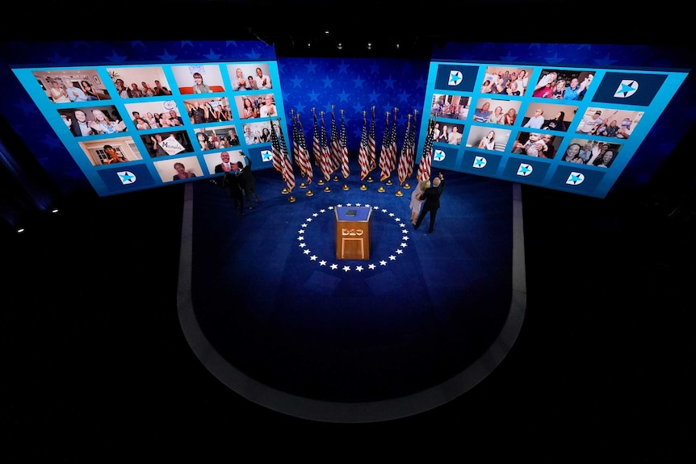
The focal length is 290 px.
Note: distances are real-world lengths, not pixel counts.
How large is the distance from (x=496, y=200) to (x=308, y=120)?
7238mm

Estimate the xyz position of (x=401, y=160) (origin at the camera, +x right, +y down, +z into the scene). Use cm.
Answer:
(178, -238, 955)

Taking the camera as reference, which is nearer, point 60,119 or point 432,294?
point 432,294

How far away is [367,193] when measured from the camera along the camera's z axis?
31.8 feet

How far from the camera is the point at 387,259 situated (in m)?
7.13

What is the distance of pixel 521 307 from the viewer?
228 inches

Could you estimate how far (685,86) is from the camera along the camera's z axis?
7094 millimetres

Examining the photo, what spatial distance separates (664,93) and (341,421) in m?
10.7

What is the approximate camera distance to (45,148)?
8.16m

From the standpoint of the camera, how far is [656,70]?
7.04 meters

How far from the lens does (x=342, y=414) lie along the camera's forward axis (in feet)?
14.2

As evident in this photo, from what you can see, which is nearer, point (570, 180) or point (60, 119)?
point (60, 119)

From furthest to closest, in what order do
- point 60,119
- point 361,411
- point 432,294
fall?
point 60,119, point 432,294, point 361,411

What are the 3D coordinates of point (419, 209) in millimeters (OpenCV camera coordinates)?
(1953, -618, 7883)

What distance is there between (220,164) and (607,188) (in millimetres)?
12870

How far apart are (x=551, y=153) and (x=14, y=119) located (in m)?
15.4

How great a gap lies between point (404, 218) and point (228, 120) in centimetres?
667

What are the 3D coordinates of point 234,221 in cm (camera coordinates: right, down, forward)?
(-333, -31, 848)

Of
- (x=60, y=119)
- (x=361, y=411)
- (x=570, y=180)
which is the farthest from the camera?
(x=570, y=180)

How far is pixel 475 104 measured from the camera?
9.45 m

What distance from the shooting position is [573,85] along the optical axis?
809cm

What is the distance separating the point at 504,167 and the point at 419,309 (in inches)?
276
